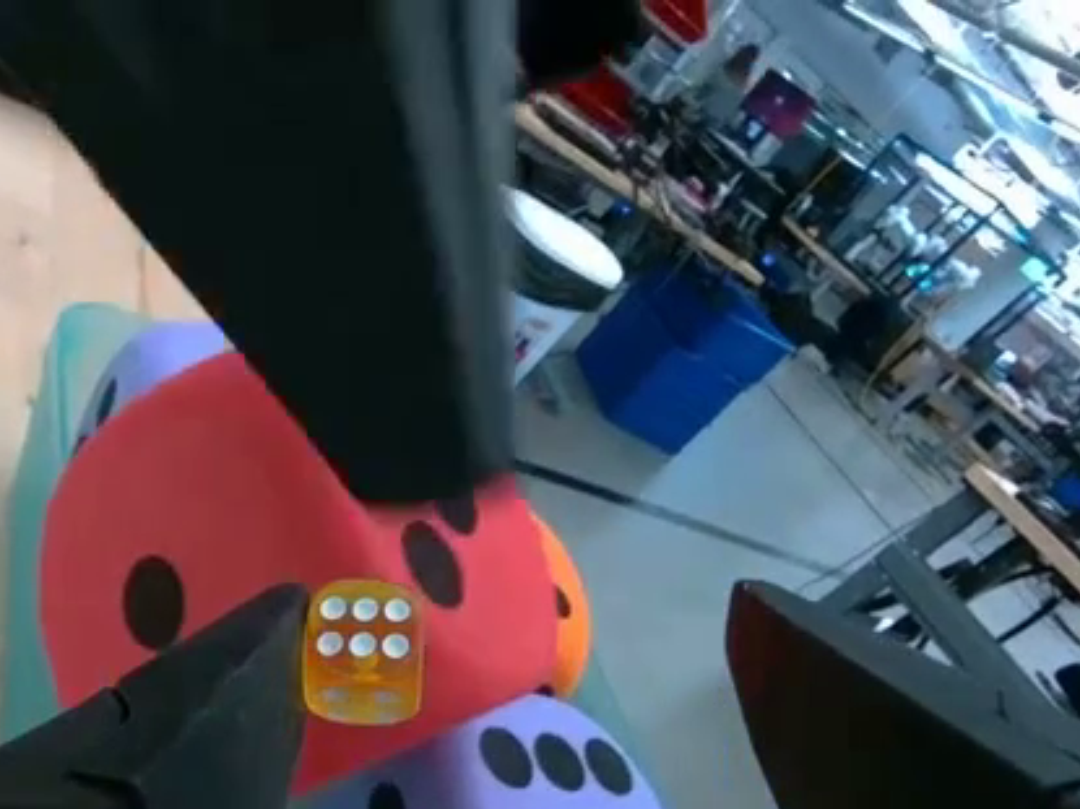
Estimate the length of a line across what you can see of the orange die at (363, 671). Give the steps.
True size ≈ 1.9 cm
Endpoints: (363, 581), (363, 724)
Apparent size = 724 - 581 = 143 px
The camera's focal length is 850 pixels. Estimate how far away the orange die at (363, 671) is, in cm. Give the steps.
Distance from the camera = focal length × true size / apparent size = 850 × 1.9 / 143 = 11.3 cm
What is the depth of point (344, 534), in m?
0.140
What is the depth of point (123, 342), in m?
0.279
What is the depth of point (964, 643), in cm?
226.0
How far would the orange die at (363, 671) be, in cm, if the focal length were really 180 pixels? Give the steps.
Distance from the camera = focal length × true size / apparent size = 180 × 1.9 / 143 = 2.4 cm
